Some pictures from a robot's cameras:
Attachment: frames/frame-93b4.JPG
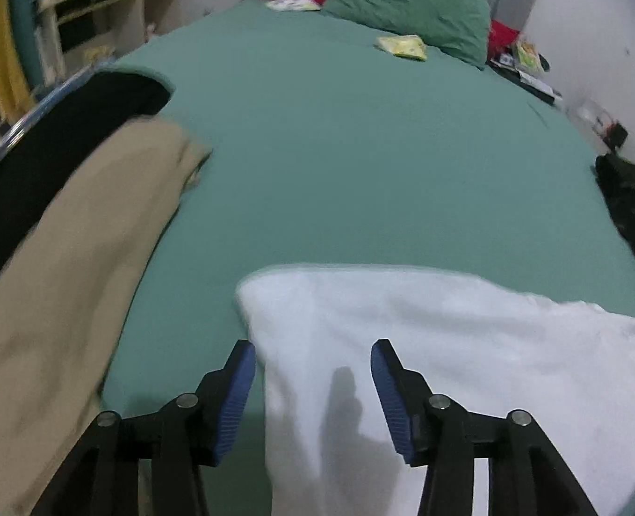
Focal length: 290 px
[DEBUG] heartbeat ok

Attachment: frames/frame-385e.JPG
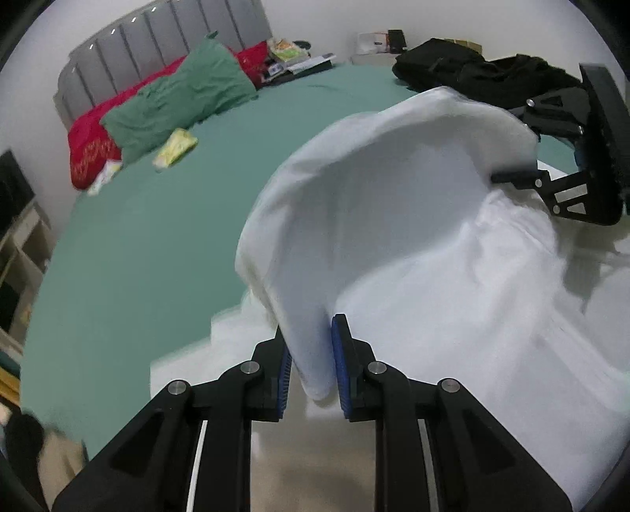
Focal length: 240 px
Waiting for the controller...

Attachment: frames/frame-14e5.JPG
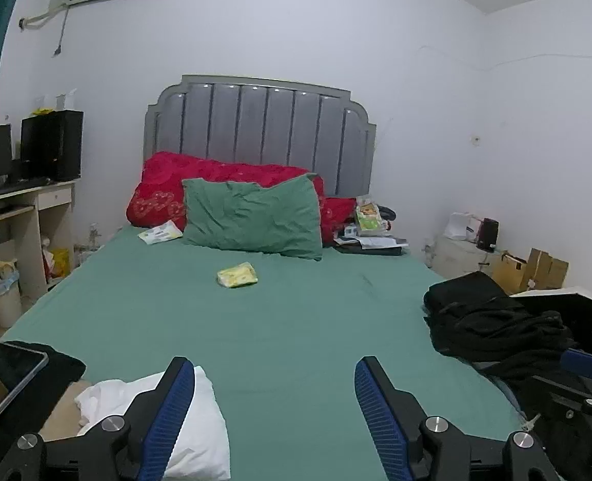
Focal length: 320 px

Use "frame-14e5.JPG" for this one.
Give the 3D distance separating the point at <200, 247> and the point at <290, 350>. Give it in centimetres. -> 79.2 cm
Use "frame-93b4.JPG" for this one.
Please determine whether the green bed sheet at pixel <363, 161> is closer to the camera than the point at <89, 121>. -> nope
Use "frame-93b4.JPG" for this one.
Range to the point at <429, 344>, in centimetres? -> 15.8 cm
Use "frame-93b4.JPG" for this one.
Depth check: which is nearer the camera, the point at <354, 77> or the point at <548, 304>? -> the point at <548, 304>
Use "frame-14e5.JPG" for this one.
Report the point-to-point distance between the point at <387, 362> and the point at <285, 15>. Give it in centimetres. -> 205.8 cm
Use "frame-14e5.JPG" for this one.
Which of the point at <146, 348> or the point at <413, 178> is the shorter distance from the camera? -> the point at <146, 348>
